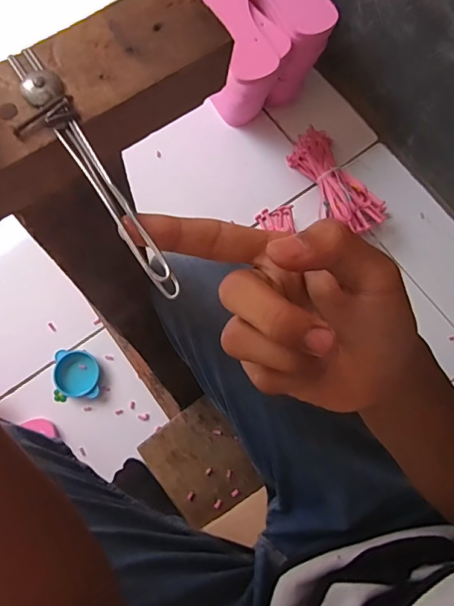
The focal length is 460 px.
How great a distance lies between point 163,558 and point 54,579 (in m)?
0.189

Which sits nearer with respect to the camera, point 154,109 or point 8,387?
point 154,109

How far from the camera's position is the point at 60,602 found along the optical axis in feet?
0.856

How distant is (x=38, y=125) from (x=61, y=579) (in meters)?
0.241

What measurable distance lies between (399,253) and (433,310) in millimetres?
110

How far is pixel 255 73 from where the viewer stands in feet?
2.093

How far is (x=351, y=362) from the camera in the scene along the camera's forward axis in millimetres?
242

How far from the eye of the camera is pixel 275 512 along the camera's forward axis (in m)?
0.526

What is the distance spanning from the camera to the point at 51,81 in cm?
21.3

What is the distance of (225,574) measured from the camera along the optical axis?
0.450 meters

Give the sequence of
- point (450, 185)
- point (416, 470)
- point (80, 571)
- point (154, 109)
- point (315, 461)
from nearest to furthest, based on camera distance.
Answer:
point (154, 109) < point (80, 571) < point (416, 470) < point (315, 461) < point (450, 185)

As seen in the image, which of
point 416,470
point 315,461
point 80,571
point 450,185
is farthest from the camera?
point 450,185

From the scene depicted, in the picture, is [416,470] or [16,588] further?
[416,470]

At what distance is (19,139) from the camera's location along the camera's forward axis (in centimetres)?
20.9

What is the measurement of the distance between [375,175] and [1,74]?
2.406 ft

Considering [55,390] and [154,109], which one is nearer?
[154,109]

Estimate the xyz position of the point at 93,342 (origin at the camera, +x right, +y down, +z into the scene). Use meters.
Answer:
(-0.215, 0.063, 0.740)

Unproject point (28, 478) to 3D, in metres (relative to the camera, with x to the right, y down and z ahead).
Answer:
(-0.108, 0.094, 0.251)

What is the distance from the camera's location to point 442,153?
2.489 feet

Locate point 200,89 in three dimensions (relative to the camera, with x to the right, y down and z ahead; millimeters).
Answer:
(-15, -120, 252)

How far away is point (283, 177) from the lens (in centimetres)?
85.2

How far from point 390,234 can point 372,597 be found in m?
0.571

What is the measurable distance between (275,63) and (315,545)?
0.599m
